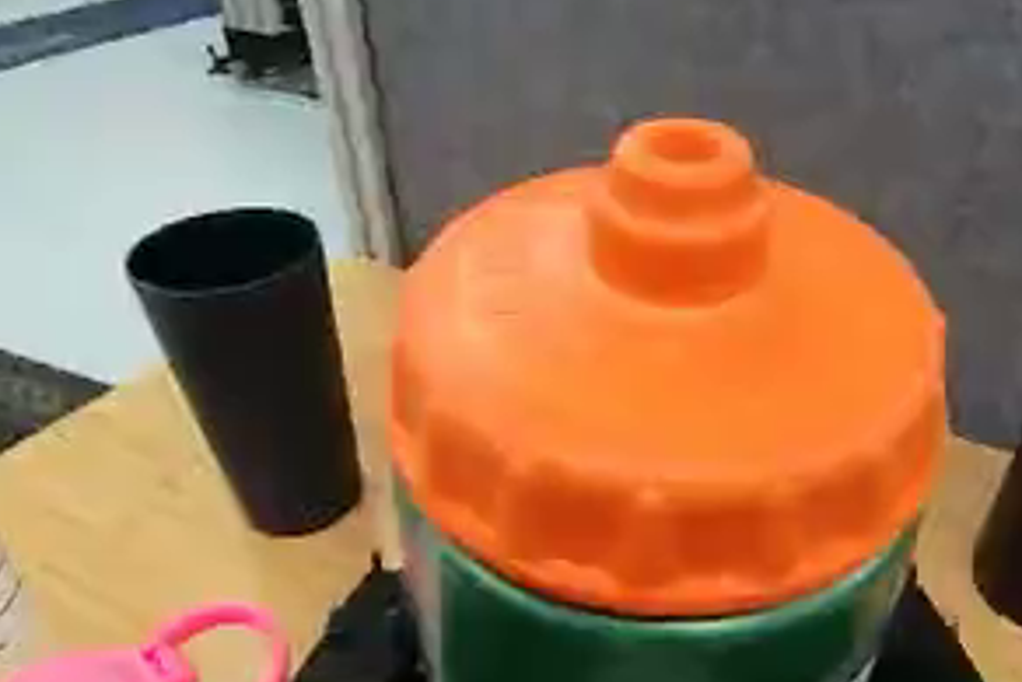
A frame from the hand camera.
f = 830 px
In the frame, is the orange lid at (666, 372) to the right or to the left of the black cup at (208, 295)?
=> Right.
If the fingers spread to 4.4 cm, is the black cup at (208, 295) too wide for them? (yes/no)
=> Yes.
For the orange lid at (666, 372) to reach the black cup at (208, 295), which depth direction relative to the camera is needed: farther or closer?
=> Farther.
